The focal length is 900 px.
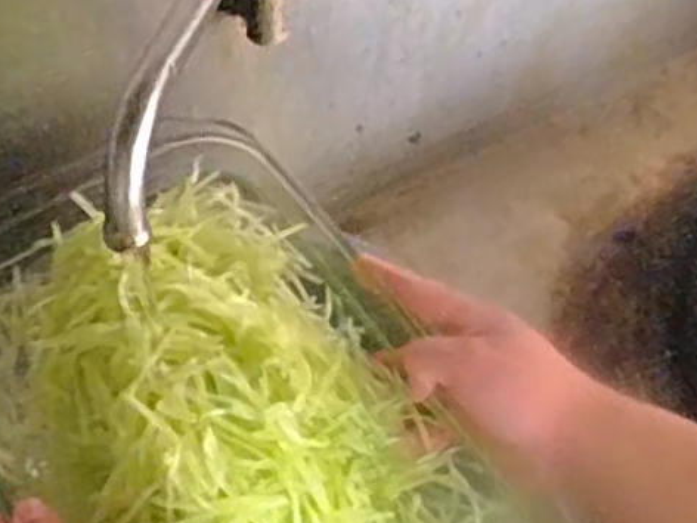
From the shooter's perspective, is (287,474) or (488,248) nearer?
(287,474)

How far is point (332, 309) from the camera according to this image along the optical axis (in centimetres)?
54.7

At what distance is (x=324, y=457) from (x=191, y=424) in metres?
0.071

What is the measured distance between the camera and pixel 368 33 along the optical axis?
0.699 m

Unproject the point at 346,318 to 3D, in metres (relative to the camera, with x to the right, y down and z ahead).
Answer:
(-0.002, 0.035, 0.540)

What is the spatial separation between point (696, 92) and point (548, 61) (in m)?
0.205

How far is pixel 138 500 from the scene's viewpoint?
1.444ft

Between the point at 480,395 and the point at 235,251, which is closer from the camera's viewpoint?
the point at 480,395

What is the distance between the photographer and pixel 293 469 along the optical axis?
0.433 m

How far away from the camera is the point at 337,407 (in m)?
0.474

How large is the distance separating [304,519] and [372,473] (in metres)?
0.053

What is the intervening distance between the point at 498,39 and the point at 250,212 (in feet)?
1.135

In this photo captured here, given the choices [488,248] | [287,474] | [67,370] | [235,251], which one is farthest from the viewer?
[488,248]

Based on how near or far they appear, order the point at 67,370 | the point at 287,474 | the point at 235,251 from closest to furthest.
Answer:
the point at 287,474
the point at 67,370
the point at 235,251

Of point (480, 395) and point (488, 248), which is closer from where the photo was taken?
point (480, 395)

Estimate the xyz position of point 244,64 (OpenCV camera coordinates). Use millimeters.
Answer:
(-77, -141, 662)

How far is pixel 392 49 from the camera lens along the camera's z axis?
2.395 ft

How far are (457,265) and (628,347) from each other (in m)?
0.197

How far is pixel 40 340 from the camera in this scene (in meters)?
0.508

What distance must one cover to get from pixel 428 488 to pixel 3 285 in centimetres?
28.6

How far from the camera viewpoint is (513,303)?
2.719 ft

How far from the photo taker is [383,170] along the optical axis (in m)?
0.840

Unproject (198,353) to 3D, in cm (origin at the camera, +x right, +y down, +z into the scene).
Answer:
(-8.0, 5.0, 47.1)
